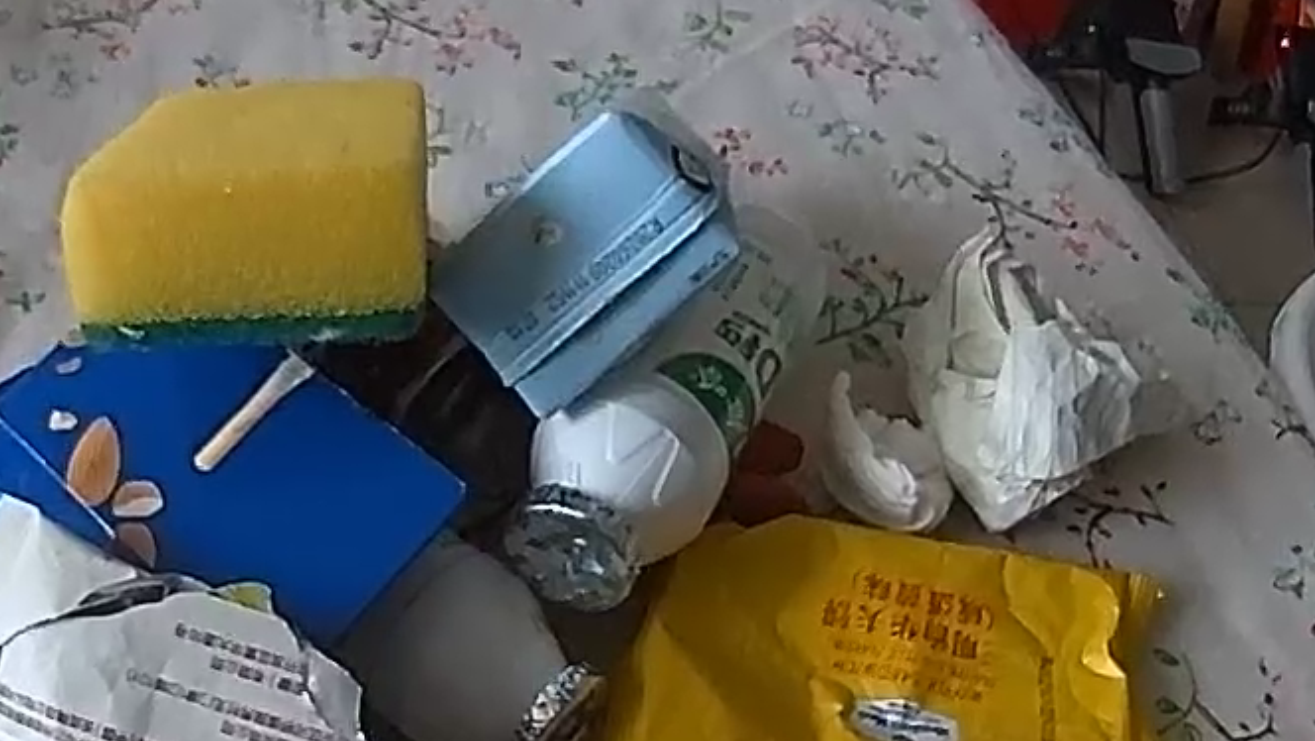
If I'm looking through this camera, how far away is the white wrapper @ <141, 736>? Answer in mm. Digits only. 179
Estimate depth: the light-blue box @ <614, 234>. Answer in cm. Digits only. 20.0
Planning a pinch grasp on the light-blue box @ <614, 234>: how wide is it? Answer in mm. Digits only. 33
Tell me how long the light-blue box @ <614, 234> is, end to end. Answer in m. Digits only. 0.051
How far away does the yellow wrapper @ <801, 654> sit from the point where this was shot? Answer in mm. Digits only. 233
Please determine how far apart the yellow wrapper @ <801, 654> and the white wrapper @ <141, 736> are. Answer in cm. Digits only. 12.7
